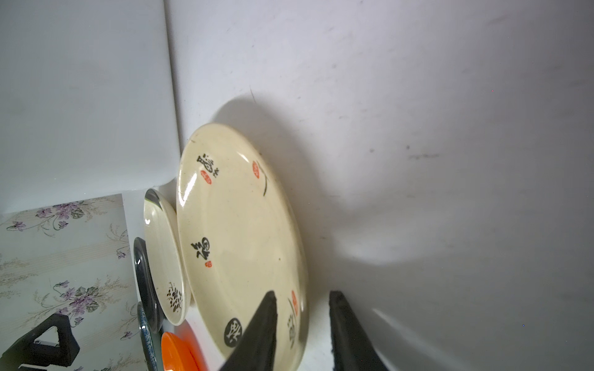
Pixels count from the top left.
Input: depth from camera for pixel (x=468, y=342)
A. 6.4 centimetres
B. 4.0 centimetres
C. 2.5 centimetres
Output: A
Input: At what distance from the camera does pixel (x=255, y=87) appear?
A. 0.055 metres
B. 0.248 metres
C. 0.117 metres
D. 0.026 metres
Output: C
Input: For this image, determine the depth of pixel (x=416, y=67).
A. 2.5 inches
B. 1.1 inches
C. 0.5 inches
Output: A
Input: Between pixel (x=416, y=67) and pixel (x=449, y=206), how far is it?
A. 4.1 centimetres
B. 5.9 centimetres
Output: A
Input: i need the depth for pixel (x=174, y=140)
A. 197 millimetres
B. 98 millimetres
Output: A
